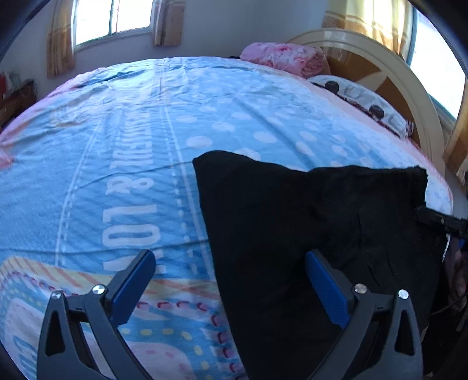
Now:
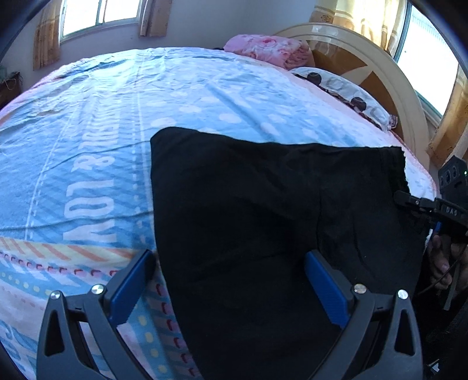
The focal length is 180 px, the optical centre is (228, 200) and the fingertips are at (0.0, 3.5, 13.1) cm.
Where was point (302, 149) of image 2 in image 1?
[341, 173]
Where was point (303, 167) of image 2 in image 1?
[343, 193]
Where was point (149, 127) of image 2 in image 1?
[185, 146]
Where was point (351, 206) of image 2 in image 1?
[382, 225]
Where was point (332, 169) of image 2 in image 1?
[365, 190]
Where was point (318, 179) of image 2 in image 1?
[356, 203]
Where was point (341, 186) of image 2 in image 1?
[373, 205]
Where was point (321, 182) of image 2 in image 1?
[359, 205]
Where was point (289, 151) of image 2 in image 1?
[331, 176]
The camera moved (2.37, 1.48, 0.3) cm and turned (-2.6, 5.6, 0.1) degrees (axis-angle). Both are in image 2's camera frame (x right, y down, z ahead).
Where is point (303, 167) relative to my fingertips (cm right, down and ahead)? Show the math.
Match in image 1: (343, 193)
Lens distortion: too large to triangulate
Depth ~ 14.4 cm
Right of the camera ~ 6.5 cm
Down from the camera ~ -2.9 cm
From the fingertips = (right, down, depth) - fingertips = (6.5, -2.9, 14.4) - (0.0, 3.5, 13.1) = (6.5, -6.4, 1.3) cm
Is that point where the fingertips would close? no
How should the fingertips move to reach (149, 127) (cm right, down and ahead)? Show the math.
Match in image 1: (185, 146)
Lens distortion: too large to triangulate
Depth ~ 18.0 cm
Right of the camera ~ -9.1 cm
Down from the camera ~ -8.5 cm
From the fingertips = (right, down, depth) - fingertips = (-9.1, -8.5, 18.0) - (0.0, 3.5, 13.1) = (-9.1, -12.0, 4.9) cm
Is that point where the fingertips would close? no
